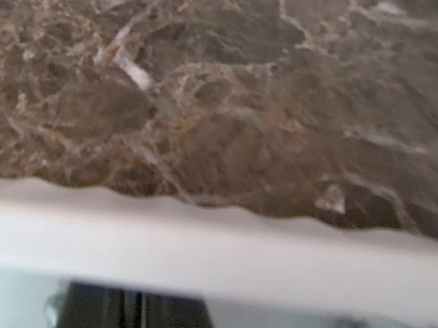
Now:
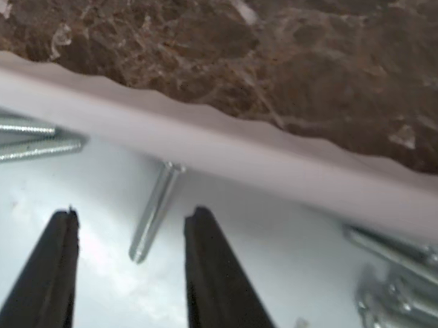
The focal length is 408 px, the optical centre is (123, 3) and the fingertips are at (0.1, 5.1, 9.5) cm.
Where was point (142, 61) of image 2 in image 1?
[20, 150]
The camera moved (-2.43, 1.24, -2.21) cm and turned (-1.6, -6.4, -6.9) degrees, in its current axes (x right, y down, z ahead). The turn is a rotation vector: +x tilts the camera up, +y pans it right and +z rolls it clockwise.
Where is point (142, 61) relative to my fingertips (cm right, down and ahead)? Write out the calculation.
In image 1: (20, 150)
Lens distortion: small
With the camera's turn undone = (20, 150) rotated by (1.6, 6.4, 6.9) degrees = (52, 124)
Disparity in x = 52 - 142 = -90 px
Pixels from centre = 52 - 123 = -71 px
Depth = (focal length * move right - pixels from centre * move ahead) / disparity = (408 * (-2.43) - (-71) * (-2.21)) / (-90) = (-991.44 - 156.91) / (-90) = -1148.35 / (-90) = 12.8 cm
Right of the camera = (x - centre x) * depth / focal length = (142 - 123) * 12.8 / 408 = 0.6 cm
Down from the camera = (y - centre y) * depth / focal length = (61 - 3) * 12.8 / 408 = 1.8 cm
Offset = (right, down, depth) - fingertips = (0.6, 1.8, 12.8) - (0.1, 5.1, 9.5) = (0.5, -3.3, 3.3) cm
If I closed now, would that point be between the fingertips? no
